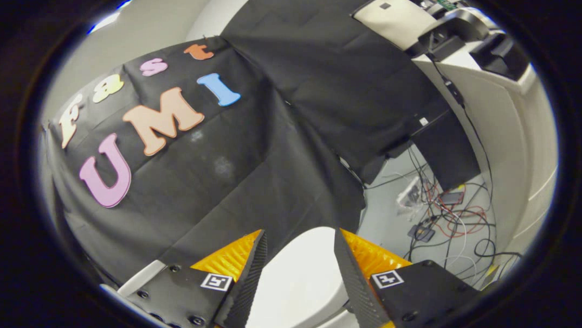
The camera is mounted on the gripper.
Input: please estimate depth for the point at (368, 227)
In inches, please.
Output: Depth: 36.4 inches.
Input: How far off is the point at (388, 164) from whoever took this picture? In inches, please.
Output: Around 48.3 inches.
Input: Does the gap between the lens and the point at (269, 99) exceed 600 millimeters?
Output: Yes.
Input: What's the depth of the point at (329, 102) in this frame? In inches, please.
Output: Looks like 38.4 inches.
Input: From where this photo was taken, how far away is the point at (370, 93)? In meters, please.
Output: Approximately 0.834 meters.
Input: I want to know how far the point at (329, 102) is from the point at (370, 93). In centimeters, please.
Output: About 25.5 centimeters apart.
